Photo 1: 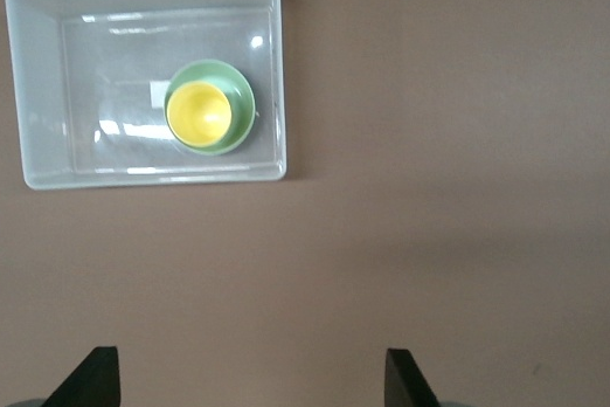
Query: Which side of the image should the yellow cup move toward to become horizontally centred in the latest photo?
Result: right
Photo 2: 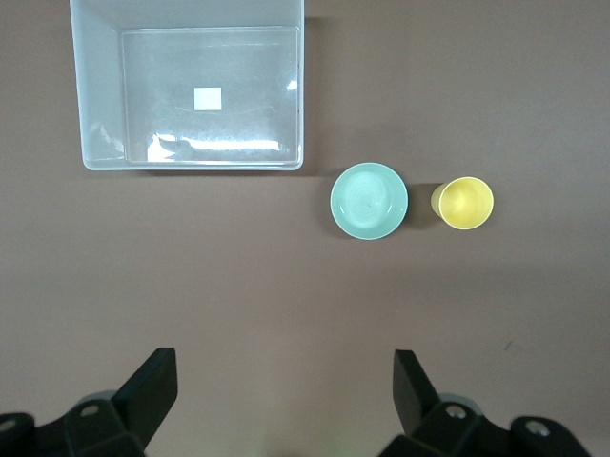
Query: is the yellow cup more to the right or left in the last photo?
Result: right
